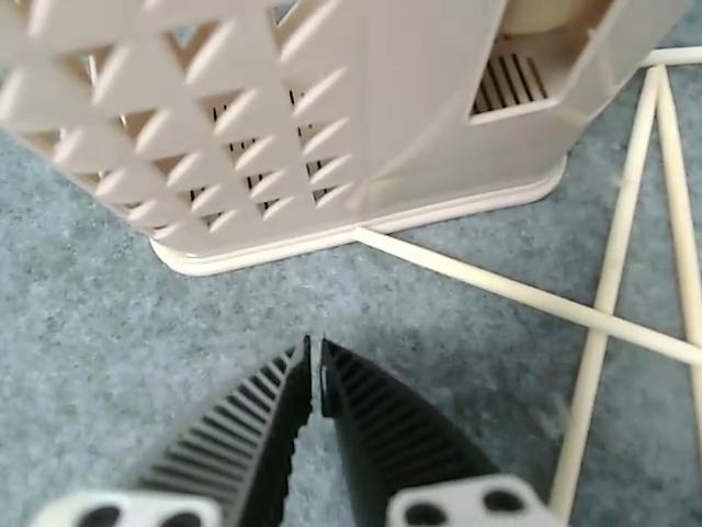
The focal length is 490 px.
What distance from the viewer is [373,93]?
106 mm

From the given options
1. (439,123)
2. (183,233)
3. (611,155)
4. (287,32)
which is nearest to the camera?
(287,32)

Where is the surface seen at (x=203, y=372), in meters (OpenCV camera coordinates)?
(-0.047, 0.035, 0.160)

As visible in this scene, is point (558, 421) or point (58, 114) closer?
point (58, 114)

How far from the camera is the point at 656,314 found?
157 millimetres

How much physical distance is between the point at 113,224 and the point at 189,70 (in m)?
0.11

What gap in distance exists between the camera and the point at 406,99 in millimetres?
109

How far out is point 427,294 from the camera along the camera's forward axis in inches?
6.41

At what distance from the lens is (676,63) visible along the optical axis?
0.18 meters

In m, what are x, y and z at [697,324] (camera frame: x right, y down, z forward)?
(0.108, 0.019, 0.154)

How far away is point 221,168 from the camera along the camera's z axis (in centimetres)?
11.9

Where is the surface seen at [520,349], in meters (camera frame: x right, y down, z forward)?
(0.054, 0.027, 0.156)

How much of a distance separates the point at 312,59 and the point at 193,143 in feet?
0.11

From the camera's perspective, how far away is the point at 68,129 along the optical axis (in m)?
0.09

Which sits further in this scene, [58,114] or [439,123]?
[439,123]

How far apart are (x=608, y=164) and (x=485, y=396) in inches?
3.61

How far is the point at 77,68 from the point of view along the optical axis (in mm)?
82

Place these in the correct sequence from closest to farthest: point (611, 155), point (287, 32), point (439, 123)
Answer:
point (287, 32), point (439, 123), point (611, 155)

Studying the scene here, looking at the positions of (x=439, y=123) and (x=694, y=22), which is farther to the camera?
(x=694, y=22)

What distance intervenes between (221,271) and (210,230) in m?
0.02

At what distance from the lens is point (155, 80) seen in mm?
87

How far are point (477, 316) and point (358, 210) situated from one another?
5.2 centimetres

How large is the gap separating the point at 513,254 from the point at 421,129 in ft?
0.21
